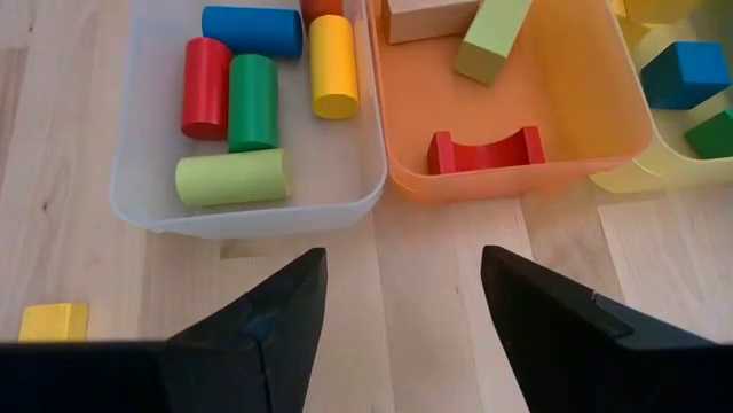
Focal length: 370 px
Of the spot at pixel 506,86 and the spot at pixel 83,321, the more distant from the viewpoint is the spot at pixel 506,86.
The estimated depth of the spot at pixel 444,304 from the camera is 22 centimetres.
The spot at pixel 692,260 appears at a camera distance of 22 centimetres.
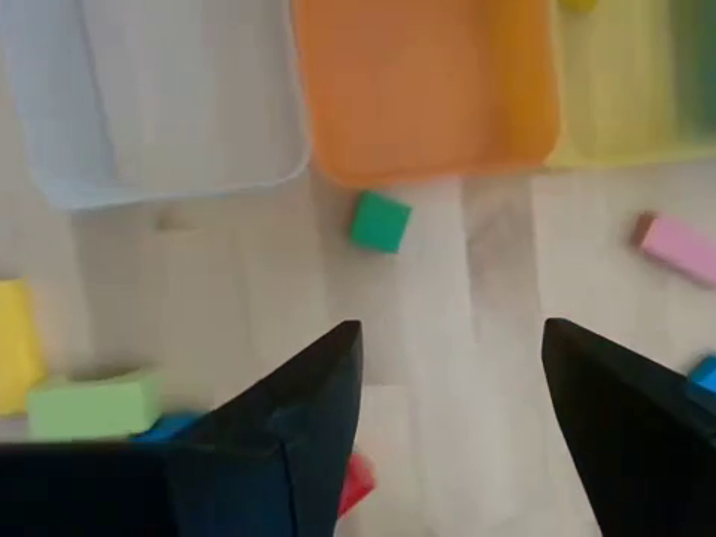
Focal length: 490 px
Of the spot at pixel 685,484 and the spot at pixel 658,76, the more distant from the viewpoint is the spot at pixel 658,76.
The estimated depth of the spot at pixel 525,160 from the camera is 27 centimetres.
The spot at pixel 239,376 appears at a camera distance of 31 centimetres.
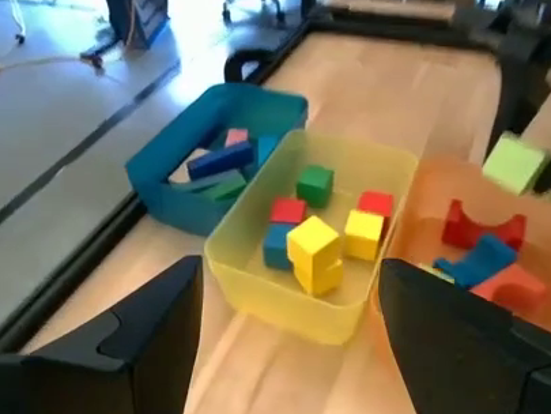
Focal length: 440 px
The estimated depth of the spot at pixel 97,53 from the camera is 275 centimetres.
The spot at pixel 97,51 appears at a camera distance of 278 centimetres.
